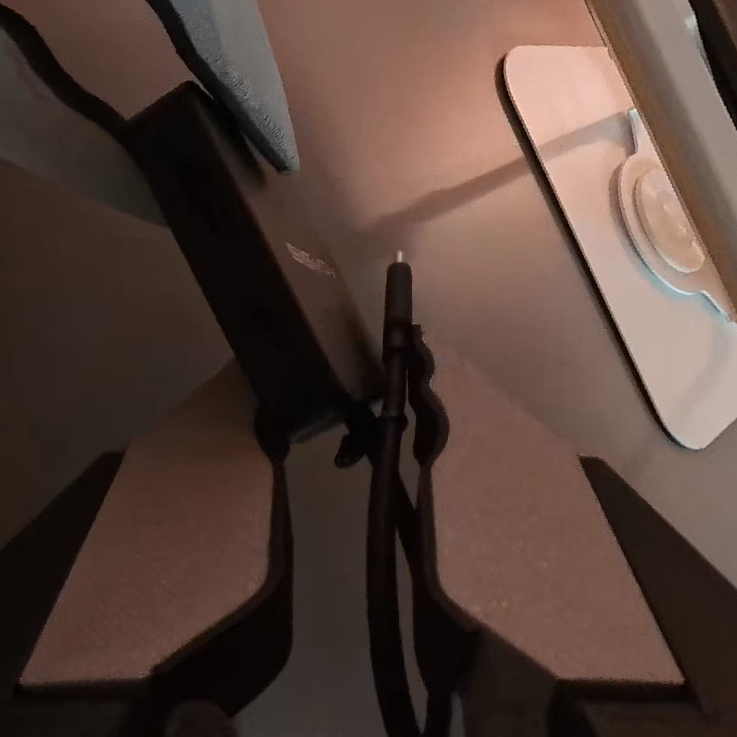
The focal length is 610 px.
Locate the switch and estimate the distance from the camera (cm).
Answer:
(249, 293), 9.3 cm

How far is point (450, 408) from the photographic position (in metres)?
0.106

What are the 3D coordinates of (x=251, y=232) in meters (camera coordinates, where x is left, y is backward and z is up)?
(0.018, -0.093, 0.020)

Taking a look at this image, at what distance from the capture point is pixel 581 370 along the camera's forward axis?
0.927 ft

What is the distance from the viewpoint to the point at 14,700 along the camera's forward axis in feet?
0.193

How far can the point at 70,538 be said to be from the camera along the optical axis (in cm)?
7.8

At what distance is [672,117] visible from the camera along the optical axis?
21.3 cm

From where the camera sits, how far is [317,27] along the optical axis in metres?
0.249

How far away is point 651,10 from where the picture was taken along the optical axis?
20.5 cm

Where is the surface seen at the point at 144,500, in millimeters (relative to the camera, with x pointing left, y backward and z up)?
(32, -84, -19)

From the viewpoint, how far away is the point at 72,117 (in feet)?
0.312

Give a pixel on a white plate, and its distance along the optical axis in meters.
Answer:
[627, 254], 0.328 meters

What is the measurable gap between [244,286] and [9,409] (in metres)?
0.090
